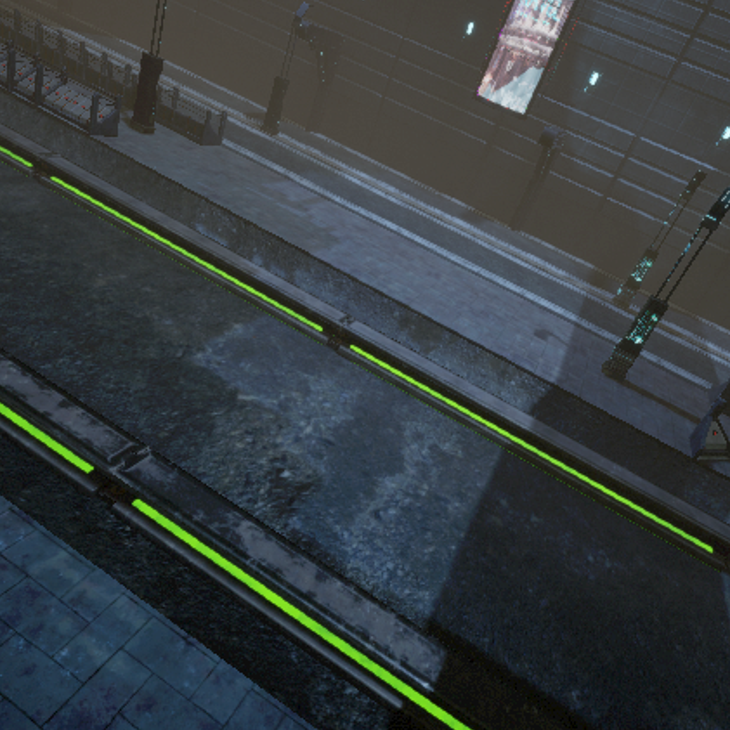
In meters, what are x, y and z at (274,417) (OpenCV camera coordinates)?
(-1.71, 0.98, 10.99)

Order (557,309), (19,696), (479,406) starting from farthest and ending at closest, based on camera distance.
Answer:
(557,309)
(479,406)
(19,696)

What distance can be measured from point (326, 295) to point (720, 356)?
15.7m

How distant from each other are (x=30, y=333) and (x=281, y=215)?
8.40 m

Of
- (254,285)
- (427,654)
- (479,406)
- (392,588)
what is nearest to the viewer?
(427,654)

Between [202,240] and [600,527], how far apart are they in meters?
11.8

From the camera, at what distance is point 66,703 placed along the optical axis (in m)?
5.25

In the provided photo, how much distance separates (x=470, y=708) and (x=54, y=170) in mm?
16598

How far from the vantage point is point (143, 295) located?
13.0 metres

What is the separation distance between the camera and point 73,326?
1129 centimetres

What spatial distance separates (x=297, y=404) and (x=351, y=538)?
3.30m

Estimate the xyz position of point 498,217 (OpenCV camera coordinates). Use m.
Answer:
(6.82, -7.51, 27.31)

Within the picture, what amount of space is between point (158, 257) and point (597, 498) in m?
12.2

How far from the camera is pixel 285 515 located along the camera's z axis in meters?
9.10

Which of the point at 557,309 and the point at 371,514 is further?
the point at 557,309

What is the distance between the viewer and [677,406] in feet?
49.5

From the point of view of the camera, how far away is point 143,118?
18.9m

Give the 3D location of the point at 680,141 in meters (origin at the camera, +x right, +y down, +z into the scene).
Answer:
(13.66, -9.68, 22.55)

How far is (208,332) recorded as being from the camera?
41.5ft

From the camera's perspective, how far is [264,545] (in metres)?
7.64

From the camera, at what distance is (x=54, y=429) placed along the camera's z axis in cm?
813

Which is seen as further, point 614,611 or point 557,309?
point 557,309

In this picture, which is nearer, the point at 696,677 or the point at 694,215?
the point at 696,677
